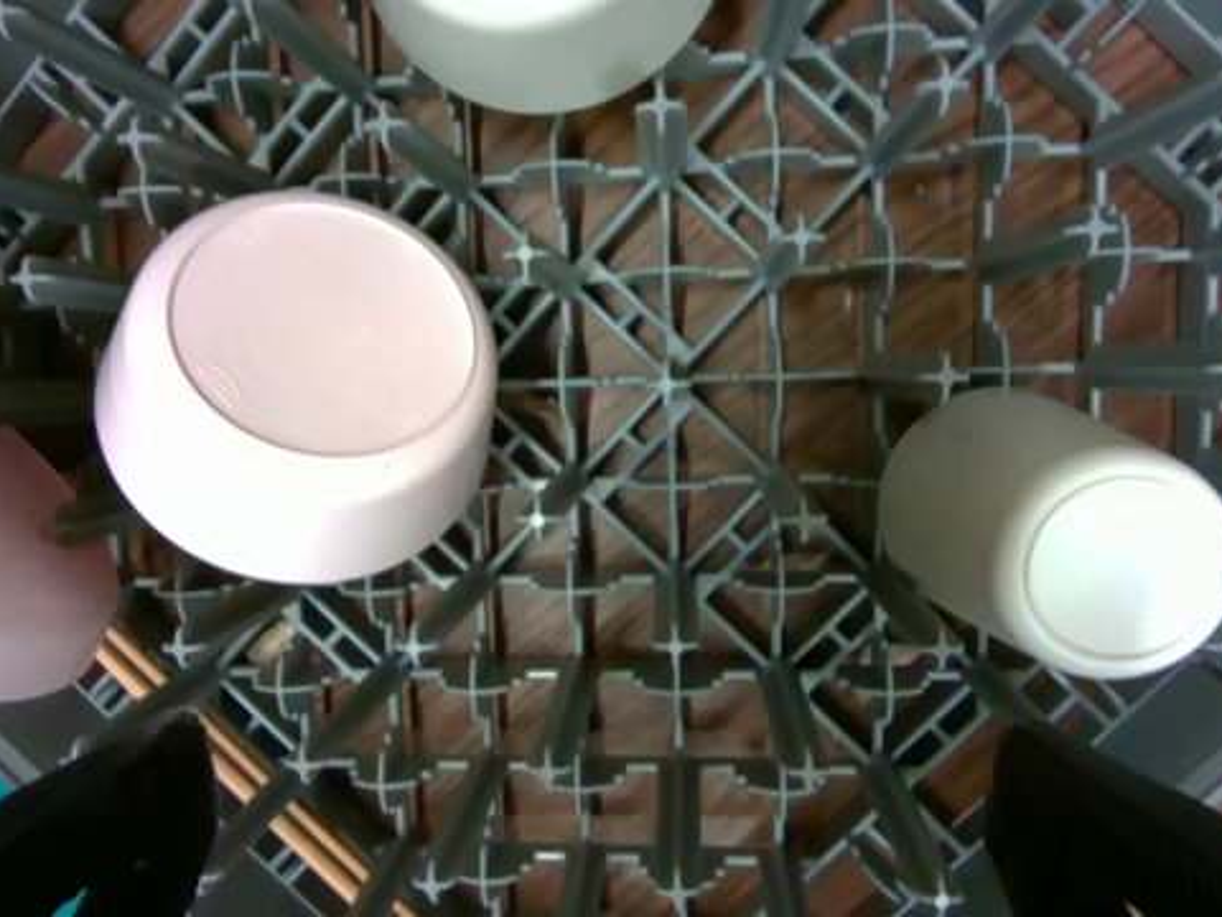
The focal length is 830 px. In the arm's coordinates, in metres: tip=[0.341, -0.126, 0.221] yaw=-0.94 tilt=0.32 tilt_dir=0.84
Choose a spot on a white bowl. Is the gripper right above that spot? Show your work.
White bowl: pixel (530, 54)
Going straight down, the gripper lands at: (641, 482)
Error right in the picture ≈ -0.032 m
Error up in the picture ≈ 0.131 m
Picture right, in the arm's axes = (cos(yaw), sin(yaw)) = (cos(-0.94), sin(-0.94)) = (0.590, -0.808)
Picture up, in the arm's axes = (-sin(yaw), cos(yaw)) = (0.808, 0.590)
Move = error right · picture right + error up · picture up = -0.032 · (0.590, -0.808) + 0.131 · (0.808, 0.590) = (0.087, 0.103) m
Goal = tip + move = (0.341, -0.126) + (0.087, 0.103) = (0.428, -0.023) m
Length of the move = √(0.087² + 0.103²) = 0.135 m
Lined up (within 0.02 m)? 0.135 ≥ 0.02, so no
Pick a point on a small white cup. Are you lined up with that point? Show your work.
Small white cup: pixel (1055, 531)
Going straight down, the gripper lands at: (641, 482)
Error right in the picture ≈ 0.102 m
Error up in the picture ≈ 0.005 m, after correcting for the viewing angle (in raw pixels, the point is below the landing spot)
Picture right, in the arm's axes = (cos(yaw), sin(yaw)) = (cos(-0.94), sin(-0.94)) = (0.590, -0.808)
Picture up, in the arm's axes = (-sin(yaw), cos(yaw)) = (0.808, 0.590)
Move = error right · picture right + error up · picture up = 0.102 · (0.590, -0.808) + 0.005 · (0.808, 0.590) = (0.064, -0.079) m
Goal = tip + move = (0.341, -0.126) + (0.064, -0.079) = (0.405, -0.205) m
Length of the move = √(0.064² + (-0.079)²) = 0.102 m
Lined up (within 0.02 m)? 0.102 ≥ 0.02, so no
